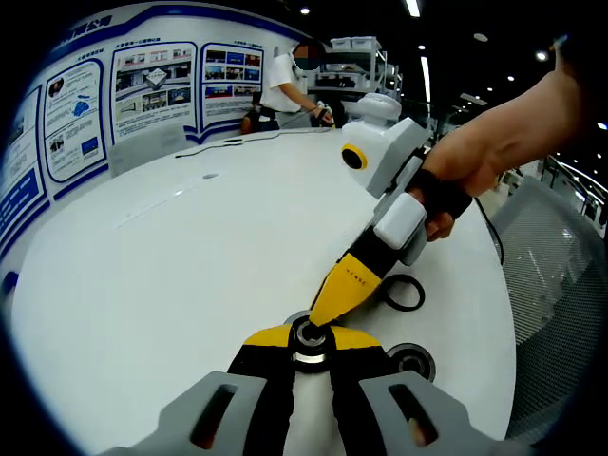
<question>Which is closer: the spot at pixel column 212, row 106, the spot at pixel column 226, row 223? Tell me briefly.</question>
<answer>Should be the spot at pixel column 226, row 223.</answer>
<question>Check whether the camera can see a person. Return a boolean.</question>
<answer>true</answer>
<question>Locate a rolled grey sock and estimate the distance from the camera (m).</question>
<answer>I can't see the rolled grey sock here.</answer>
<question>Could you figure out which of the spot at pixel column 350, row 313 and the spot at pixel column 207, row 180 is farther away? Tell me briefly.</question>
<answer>That would be the spot at pixel column 207, row 180.</answer>
